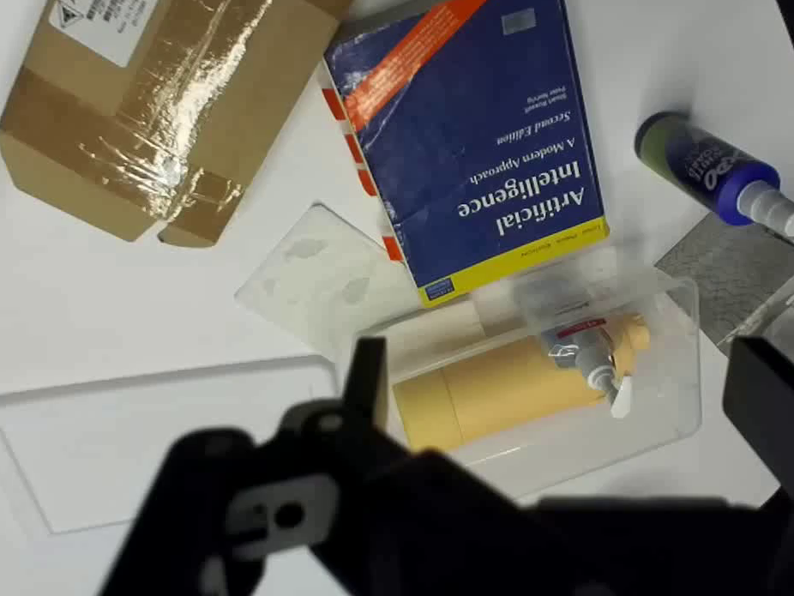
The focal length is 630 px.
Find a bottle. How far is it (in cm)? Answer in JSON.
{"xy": [726, 178], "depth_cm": 46.6}
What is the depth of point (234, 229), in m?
0.546
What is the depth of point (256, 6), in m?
0.415
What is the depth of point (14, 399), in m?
0.583
